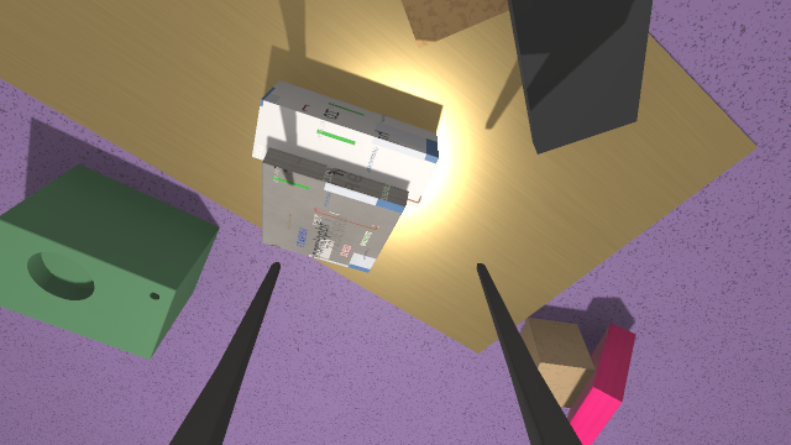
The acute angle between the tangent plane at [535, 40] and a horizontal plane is 25°.
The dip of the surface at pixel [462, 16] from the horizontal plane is 0°.
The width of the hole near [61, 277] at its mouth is 36 millimetres.
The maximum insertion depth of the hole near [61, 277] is 11 millimetres.
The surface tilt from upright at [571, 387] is 90°.
